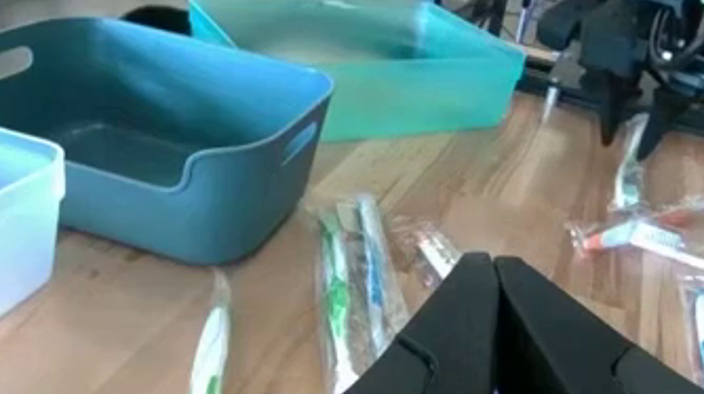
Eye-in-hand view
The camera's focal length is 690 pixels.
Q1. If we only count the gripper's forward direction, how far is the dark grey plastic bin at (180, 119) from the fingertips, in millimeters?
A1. 369 mm

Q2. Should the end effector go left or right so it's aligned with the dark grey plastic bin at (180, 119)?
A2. left

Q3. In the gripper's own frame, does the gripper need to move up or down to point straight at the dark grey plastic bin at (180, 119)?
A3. down

